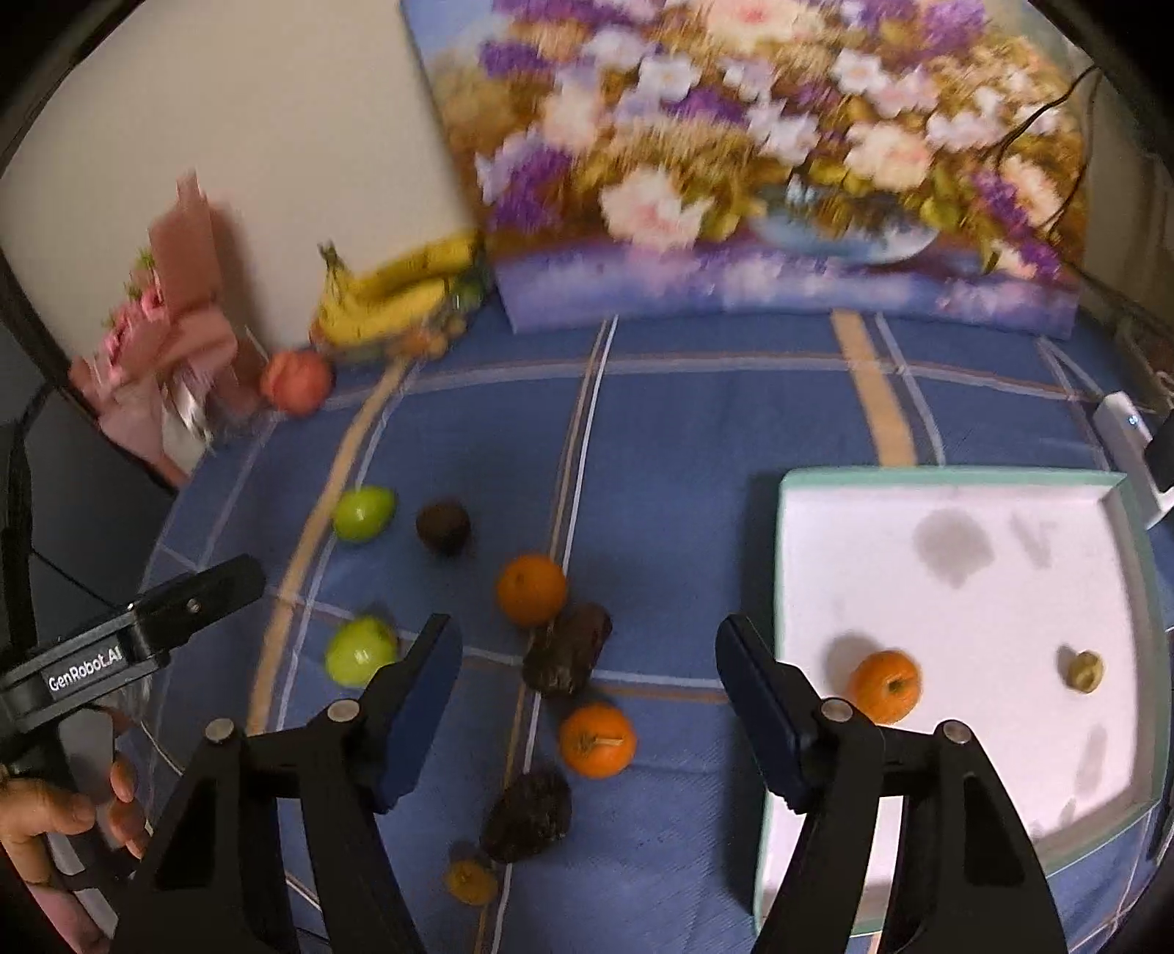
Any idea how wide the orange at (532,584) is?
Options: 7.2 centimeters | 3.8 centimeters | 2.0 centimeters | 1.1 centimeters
3.8 centimeters
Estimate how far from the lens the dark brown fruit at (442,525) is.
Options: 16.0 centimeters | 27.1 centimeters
27.1 centimeters
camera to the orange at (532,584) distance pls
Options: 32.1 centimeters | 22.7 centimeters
22.7 centimeters
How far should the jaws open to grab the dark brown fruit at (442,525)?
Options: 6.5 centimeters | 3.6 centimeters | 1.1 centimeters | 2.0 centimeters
3.6 centimeters
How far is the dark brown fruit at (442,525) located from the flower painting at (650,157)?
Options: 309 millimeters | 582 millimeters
309 millimeters
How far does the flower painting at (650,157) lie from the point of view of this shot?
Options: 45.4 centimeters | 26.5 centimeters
26.5 centimeters
